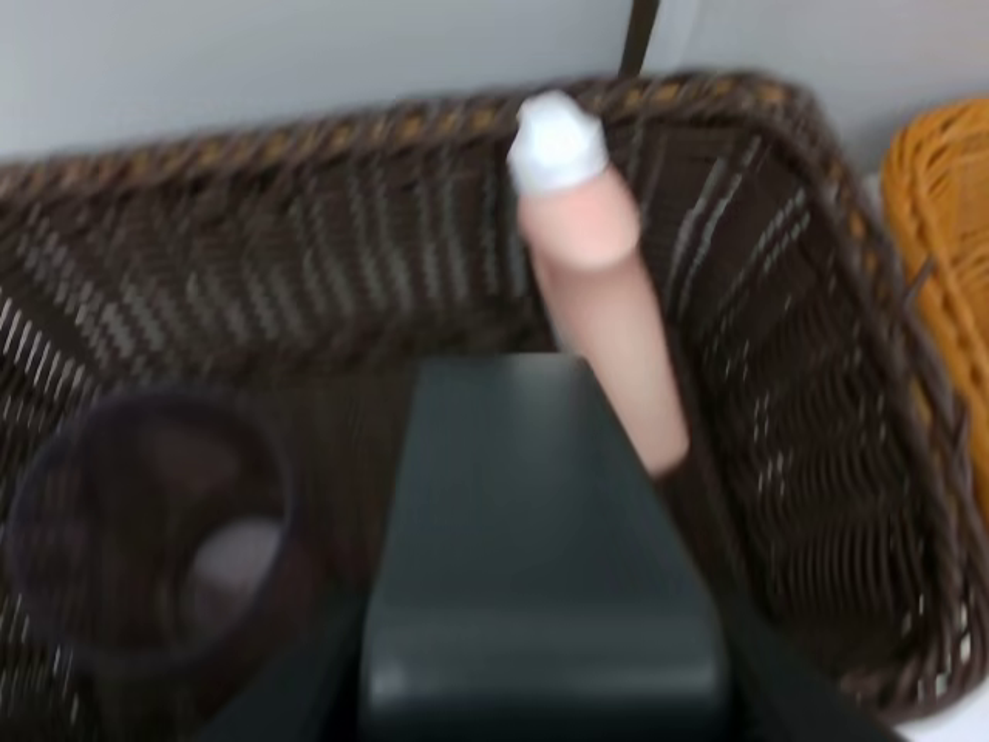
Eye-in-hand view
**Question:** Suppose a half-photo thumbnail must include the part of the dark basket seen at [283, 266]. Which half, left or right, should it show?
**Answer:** left

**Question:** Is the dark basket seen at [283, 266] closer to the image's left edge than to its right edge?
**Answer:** yes

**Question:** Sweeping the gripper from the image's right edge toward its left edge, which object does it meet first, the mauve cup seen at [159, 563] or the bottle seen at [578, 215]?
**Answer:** the bottle

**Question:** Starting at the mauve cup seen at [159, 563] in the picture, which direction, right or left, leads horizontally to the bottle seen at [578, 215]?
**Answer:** right

